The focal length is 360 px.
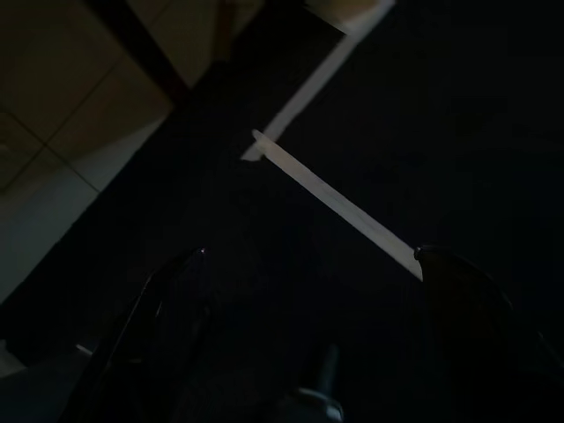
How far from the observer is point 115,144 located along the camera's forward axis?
2.519 feet

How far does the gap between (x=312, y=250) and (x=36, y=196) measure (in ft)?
1.99

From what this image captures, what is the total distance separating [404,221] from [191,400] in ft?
1.69

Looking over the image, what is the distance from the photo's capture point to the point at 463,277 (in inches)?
3.41

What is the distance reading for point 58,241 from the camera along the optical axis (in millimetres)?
740

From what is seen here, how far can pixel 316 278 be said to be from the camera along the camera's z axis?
2.197ft

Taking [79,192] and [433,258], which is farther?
[79,192]

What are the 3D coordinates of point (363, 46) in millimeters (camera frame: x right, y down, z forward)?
(170, -335, 738)

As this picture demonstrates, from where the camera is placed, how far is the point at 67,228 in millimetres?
744

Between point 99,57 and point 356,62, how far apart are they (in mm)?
580

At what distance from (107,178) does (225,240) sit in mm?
296

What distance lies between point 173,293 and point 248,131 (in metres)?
0.67

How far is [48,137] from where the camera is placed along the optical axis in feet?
2.60

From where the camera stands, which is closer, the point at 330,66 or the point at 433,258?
the point at 433,258

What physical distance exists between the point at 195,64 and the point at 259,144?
0.24m

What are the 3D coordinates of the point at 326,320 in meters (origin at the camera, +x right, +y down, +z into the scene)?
(0.082, 0.209, 0.656)

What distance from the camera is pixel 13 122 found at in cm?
81.1

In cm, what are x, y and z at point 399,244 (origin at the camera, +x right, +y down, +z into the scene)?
(22.1, 7.0, 66.7)

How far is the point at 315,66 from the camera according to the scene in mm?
741

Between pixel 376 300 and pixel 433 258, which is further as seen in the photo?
pixel 376 300

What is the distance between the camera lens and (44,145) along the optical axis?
791 millimetres
